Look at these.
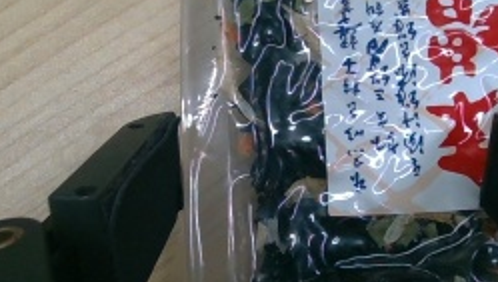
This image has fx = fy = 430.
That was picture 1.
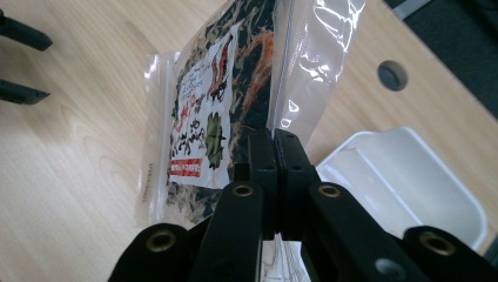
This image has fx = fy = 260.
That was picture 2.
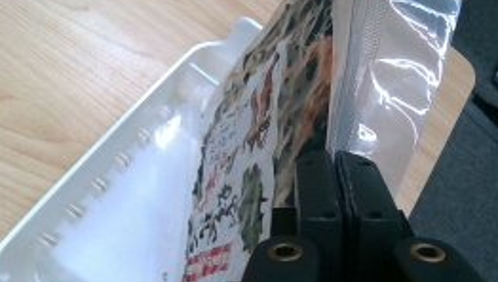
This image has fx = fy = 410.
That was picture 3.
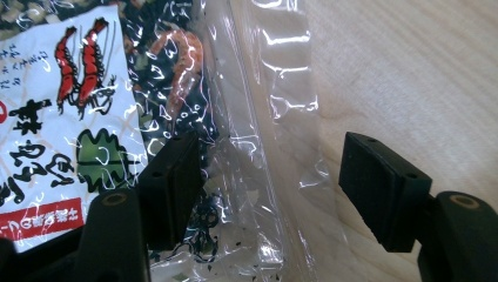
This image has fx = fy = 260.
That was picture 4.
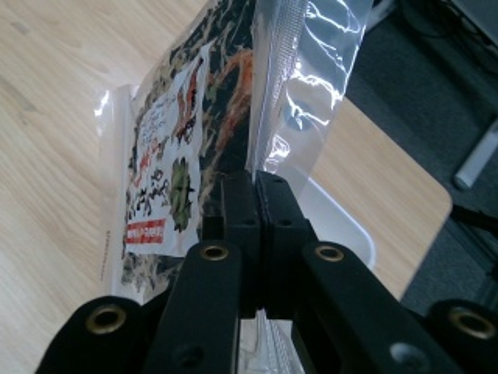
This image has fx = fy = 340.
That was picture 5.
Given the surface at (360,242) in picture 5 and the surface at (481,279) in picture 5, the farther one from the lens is the surface at (481,279) in picture 5.
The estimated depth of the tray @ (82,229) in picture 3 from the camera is 0.307m.
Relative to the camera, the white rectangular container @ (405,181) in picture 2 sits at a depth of 0.289m.
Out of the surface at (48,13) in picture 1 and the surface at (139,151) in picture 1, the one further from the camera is the surface at (48,13) in picture 1.
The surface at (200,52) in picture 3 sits 0.326m from the camera.
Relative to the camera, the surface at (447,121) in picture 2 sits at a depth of 0.372m.
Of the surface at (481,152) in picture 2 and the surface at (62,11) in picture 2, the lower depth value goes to the surface at (62,11) in picture 2.
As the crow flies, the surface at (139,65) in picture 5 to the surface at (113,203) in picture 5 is 0.182m.
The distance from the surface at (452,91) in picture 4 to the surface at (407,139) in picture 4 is 0.027m.
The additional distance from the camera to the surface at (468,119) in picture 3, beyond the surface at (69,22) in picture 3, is 0.780m.
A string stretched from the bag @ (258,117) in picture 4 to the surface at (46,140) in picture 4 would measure 0.097m.
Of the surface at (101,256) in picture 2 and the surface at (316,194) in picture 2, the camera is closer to the surface at (316,194) in picture 2.
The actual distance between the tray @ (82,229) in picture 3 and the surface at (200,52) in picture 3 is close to 0.156m.
